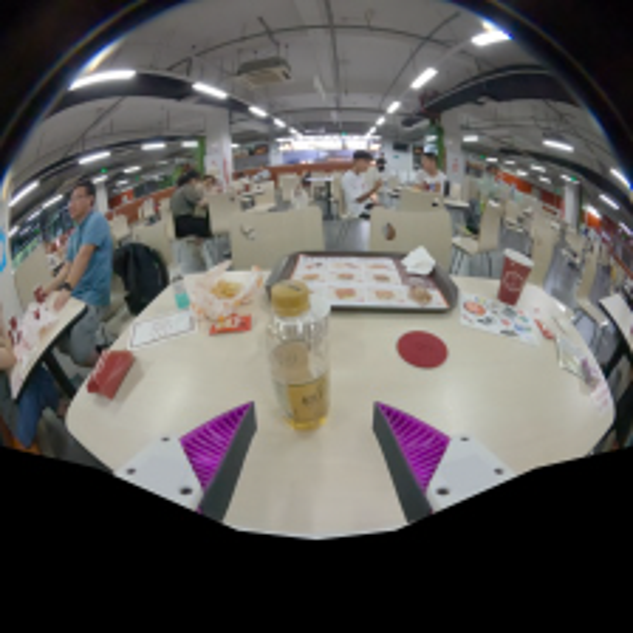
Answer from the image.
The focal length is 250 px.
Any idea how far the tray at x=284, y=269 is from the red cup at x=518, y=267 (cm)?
~58.2 cm
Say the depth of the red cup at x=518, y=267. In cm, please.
~42.0 cm
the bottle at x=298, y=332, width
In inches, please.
~1.9 in
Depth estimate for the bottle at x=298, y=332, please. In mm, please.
~194 mm
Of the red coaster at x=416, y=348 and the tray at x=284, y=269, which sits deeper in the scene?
the tray
